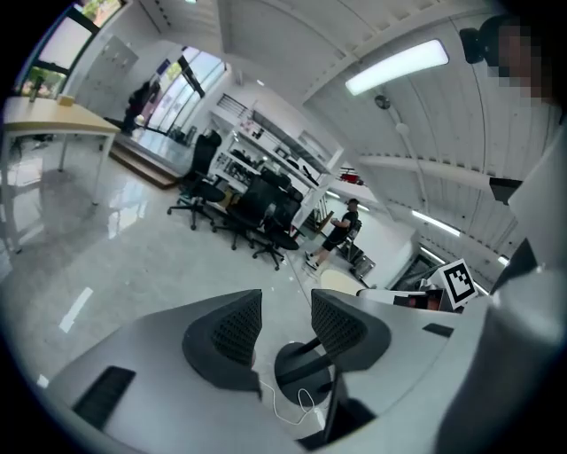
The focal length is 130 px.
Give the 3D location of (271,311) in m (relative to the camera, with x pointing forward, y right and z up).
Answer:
(1.161, -0.137, -0.828)

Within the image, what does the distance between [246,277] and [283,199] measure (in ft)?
4.001

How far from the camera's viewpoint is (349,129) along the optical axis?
7.323 ft

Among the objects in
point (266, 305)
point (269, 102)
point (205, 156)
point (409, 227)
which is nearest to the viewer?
point (266, 305)

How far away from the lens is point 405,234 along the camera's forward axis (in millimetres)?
3770

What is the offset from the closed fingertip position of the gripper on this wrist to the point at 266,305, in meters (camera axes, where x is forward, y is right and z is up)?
(1.084, -0.199, -0.726)

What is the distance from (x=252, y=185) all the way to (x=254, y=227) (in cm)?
68.4

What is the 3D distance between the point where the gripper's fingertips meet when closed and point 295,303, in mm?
1620

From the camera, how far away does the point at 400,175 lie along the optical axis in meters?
2.288

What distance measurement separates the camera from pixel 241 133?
1.782 meters

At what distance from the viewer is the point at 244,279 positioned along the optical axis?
1332 mm

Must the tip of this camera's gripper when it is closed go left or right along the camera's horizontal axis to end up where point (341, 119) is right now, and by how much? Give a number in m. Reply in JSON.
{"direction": "right", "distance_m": 1.072}

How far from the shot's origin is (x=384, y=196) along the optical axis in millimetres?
3636

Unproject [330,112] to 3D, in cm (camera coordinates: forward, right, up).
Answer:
(206.3, 87.3, 220.5)

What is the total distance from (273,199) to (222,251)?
3.400 ft

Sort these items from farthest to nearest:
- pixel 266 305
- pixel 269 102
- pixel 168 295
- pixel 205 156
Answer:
pixel 269 102
pixel 205 156
pixel 266 305
pixel 168 295

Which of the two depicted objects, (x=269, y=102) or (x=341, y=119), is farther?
(x=269, y=102)

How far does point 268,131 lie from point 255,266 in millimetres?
2441

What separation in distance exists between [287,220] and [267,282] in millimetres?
1013

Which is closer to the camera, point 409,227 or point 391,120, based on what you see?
point 391,120

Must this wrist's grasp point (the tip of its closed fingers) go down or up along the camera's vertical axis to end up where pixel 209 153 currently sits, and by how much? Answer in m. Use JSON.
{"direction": "up", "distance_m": 0.951}

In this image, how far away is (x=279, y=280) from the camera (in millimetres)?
1696

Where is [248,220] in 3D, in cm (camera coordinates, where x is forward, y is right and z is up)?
(165.0, -46.8, 7.0)

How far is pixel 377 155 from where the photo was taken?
233.0 centimetres

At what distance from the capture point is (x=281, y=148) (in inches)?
83.85

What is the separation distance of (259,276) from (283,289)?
357 mm

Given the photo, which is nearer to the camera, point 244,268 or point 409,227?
point 244,268
